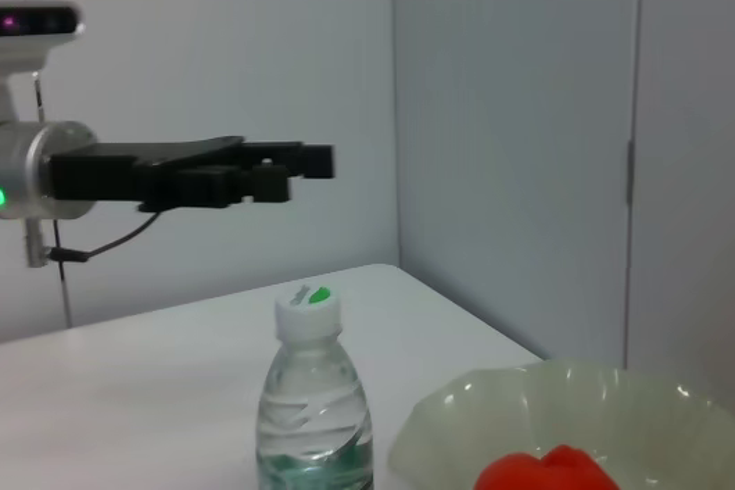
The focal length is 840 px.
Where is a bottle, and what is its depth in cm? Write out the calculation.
Pixel: (315, 408)
Edges: (262, 387), (362, 387)
Span in pixels = 362 - 262 = 100 px
Real span ≈ 5.0 cm
Distance = focal length · real span / span in pixels = 840 · 5.0 / 100 = 42.0 cm
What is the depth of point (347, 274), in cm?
93.0
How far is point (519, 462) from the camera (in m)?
0.470
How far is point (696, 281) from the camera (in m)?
0.553
